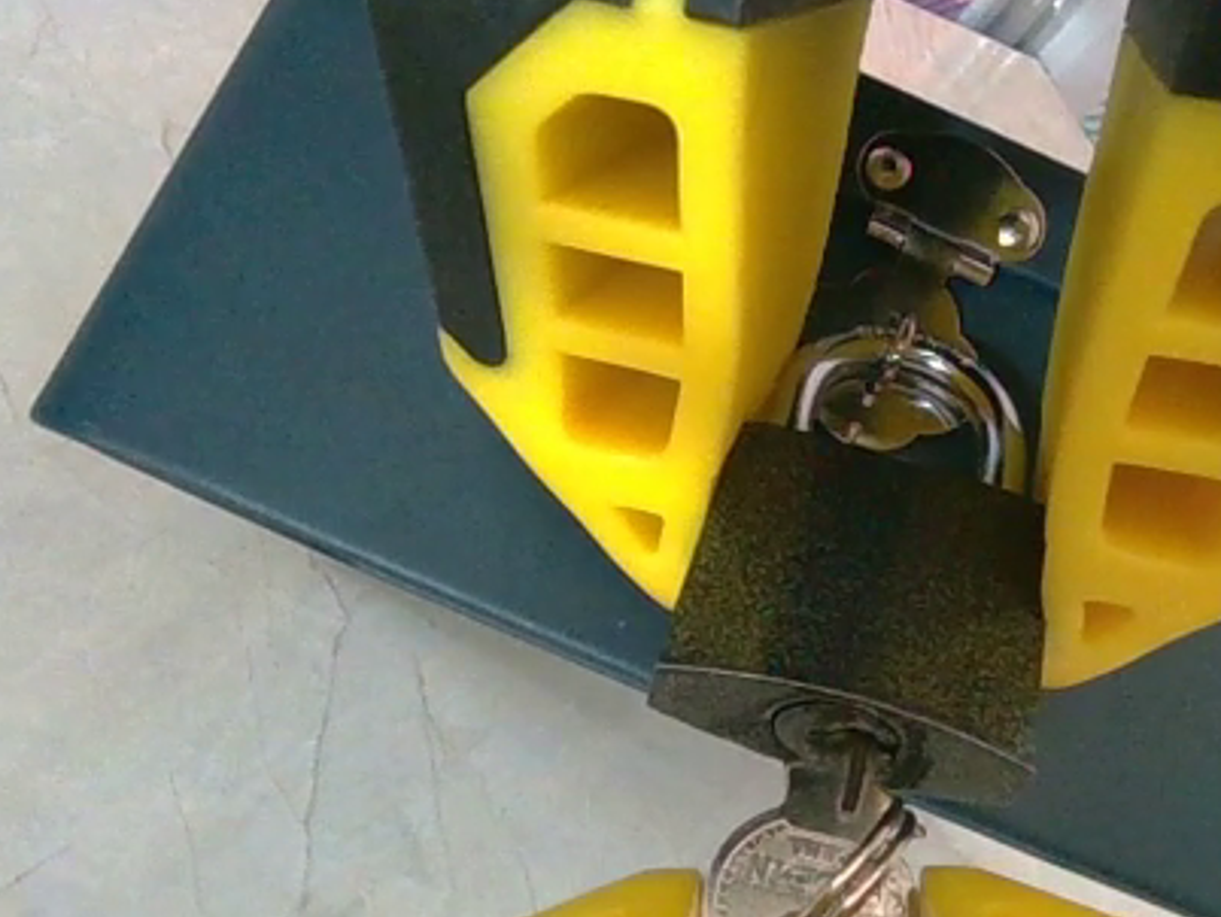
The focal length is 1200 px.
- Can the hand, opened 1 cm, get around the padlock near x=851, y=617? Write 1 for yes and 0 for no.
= 0
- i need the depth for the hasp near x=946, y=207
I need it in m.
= 0.128
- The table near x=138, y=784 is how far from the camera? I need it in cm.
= 20.0
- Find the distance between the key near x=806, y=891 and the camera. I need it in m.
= 0.091
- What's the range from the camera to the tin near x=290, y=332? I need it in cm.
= 12.8
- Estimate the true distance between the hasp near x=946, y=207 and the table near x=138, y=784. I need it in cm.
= 16.7
